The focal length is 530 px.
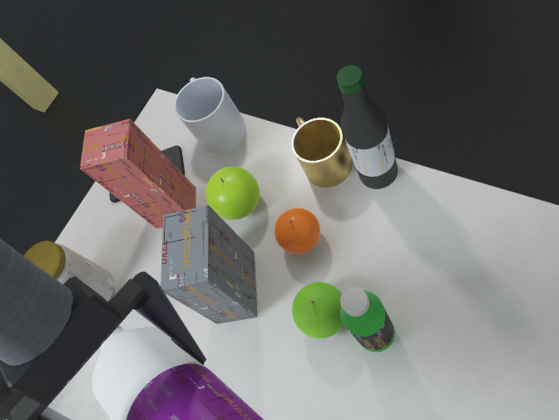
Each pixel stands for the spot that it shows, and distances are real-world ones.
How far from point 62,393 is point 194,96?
518 millimetres

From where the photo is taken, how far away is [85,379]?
32.19 inches

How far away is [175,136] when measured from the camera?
97.6 cm

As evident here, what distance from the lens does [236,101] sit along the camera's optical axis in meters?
1.884

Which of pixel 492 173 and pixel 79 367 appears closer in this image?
pixel 79 367

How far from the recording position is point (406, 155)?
1581 millimetres

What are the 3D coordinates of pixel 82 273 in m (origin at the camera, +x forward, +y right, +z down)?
(0.797, -0.293, 0.095)

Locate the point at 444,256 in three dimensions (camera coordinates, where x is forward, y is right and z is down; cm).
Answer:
(72.5, 22.8, 6.4)

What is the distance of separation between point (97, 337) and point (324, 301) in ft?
1.190

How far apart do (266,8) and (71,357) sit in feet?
6.217

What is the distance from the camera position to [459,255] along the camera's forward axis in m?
0.719

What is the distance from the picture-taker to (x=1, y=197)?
204.5 cm

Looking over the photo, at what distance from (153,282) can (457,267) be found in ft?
1.507

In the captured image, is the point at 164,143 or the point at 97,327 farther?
the point at 164,143

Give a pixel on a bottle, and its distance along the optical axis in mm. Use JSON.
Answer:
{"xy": [366, 319], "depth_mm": 590}

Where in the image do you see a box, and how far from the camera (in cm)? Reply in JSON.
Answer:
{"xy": [136, 171], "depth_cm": 73.6}

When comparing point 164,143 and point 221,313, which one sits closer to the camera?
point 221,313

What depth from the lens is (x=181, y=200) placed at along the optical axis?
844 mm

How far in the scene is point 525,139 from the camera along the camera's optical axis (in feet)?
4.869
